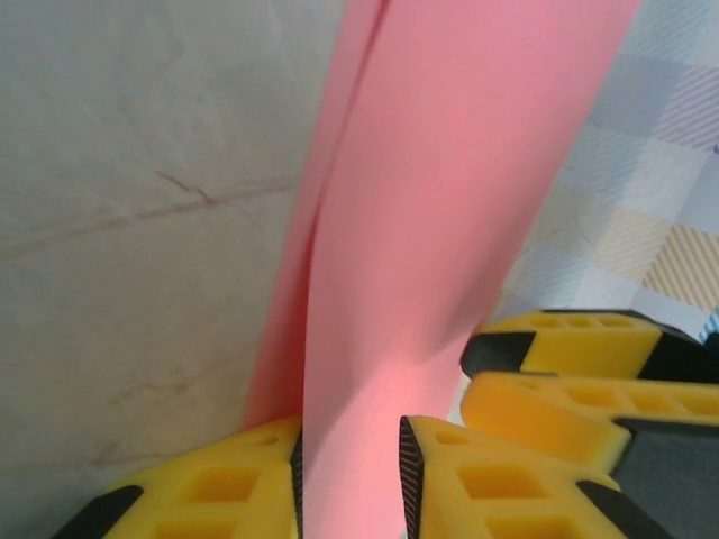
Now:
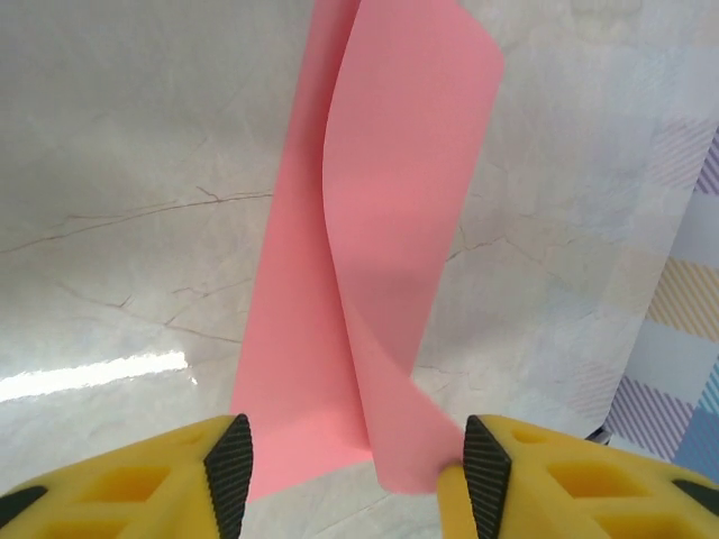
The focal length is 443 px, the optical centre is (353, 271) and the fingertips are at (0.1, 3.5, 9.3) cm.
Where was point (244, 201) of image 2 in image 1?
[263, 198]
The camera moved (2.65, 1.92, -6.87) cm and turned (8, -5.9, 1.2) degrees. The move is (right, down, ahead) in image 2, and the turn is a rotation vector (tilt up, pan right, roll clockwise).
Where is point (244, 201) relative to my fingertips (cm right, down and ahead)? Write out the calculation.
Same point in image 1: (263, 198)
Lens distortion: small
Corrected for the turn = (263, 198) rotated by (-8, 5.9, -1.2) degrees = (310, 263)
Shift in x = 310 - 244 = 66 px
Pixels from centre = 310 - 353 = -43 px
Depth = (focal length * move right - pixels from centre * move ahead) / shift = (443 * 2.65 - (-43) * (-6.87)) / 66 = (1173.95 - 295.41) / 66 = 878.54 / 66 = 13.3 cm
Right of the camera = (x - centre x) * depth / focal length = (244 - 353) * 13.3 / 443 = -3.3 cm
Down from the camera = (y - centre y) * depth / focal length = (201 - 271) * 13.3 / 443 = -2.1 cm
From the fingertips = (right, down, depth) - fingertips = (-3.3, -2.1, 13.3) - (0.1, 3.5, 9.3) = (-3.4, -5.6, 4.0) cm
If I closed now, would that point be between the fingertips? no
